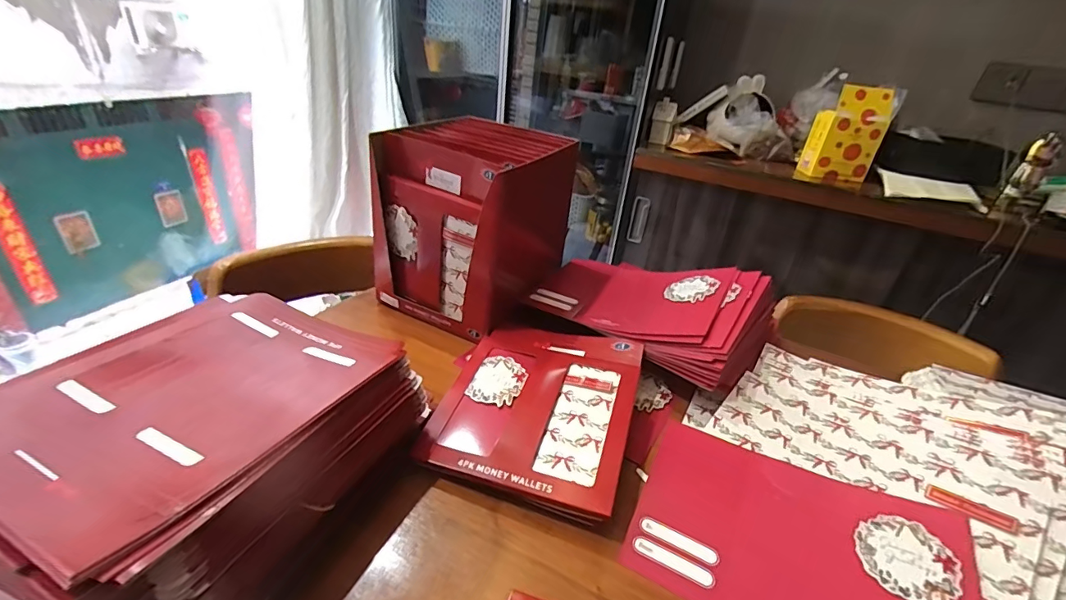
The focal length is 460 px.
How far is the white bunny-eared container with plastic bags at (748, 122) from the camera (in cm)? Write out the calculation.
Opposite edges: (758, 74), (758, 160)
Actual span ≈ 22.8 cm
Span in pixels = 160 - 74 = 86 px
Depth = focal length · actual span / span in pixels = 460 · 22.8 / 86 = 122.0 cm
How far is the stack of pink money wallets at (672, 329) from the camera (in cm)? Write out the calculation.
Opposite edges: (554, 272), (752, 367)
Actual span ≈ 29.6 cm
Span in pixels = √((752 - 554)² + (367 - 272)²) = 220 px
Depth = focal length · actual span / span in pixels = 460 · 29.6 / 220 = 61.9 cm
